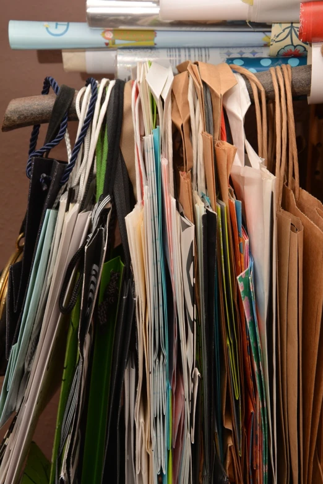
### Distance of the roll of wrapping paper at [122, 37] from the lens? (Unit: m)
About 0.654 m

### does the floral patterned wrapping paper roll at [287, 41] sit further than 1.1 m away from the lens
No

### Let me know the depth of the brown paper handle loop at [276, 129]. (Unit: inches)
About 23.8 in

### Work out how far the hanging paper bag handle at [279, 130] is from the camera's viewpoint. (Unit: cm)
About 60.5 cm

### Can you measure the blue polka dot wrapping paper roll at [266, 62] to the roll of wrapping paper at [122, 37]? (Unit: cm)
About 18.4 cm

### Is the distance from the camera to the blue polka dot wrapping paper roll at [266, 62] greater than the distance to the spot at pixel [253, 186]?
Yes

